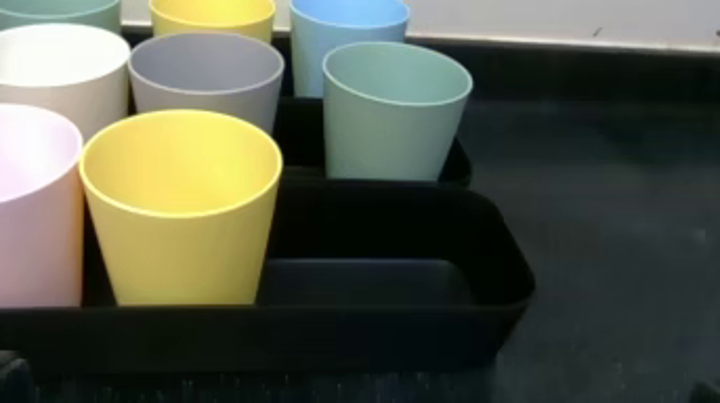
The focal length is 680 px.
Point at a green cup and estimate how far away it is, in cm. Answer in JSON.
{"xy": [393, 112], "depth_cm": 31.3}
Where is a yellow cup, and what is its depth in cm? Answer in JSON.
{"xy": [179, 166], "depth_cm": 28.7}
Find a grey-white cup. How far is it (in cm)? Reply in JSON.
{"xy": [198, 70], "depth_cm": 35.4}
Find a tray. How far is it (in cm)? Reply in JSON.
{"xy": [399, 284], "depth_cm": 33.6}
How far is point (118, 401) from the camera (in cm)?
26.8
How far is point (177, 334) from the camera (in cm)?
26.4
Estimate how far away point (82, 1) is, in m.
0.41
